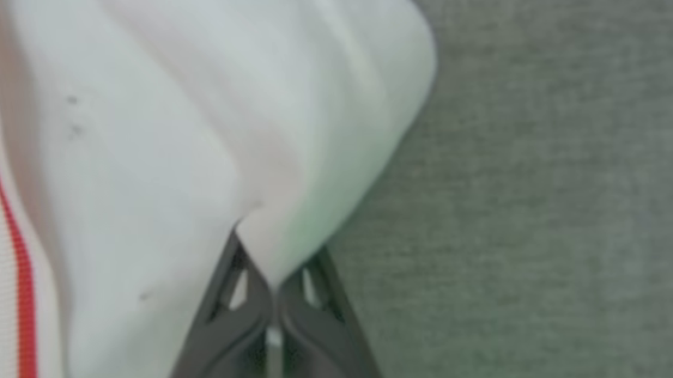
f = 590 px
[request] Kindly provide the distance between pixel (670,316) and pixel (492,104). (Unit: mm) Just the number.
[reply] 52
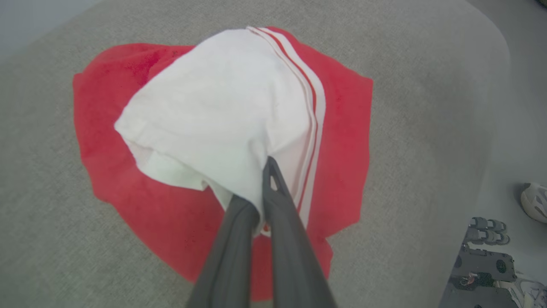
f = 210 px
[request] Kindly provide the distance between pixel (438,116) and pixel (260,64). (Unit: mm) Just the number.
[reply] 220
